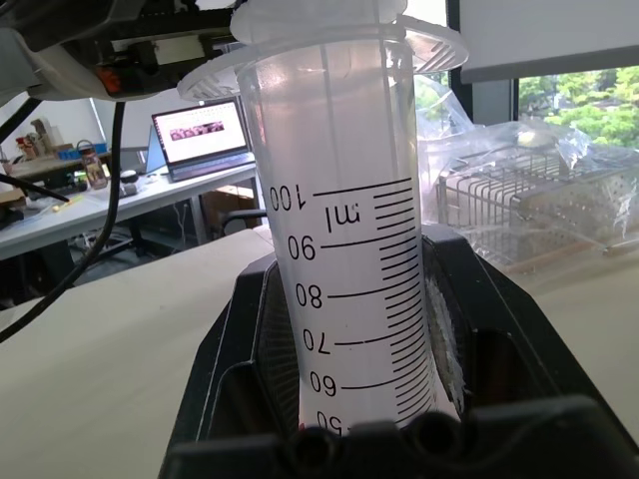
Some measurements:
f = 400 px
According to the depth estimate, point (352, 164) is 0.071m from the camera.
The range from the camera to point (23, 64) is 0.162m.
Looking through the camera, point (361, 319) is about 0.077m away.
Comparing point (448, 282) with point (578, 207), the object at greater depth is point (578, 207).
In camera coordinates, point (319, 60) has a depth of 0.069m.
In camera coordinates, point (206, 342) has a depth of 0.068m.
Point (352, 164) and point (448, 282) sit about 0.027m from each other.
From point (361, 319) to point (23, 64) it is 0.178m.
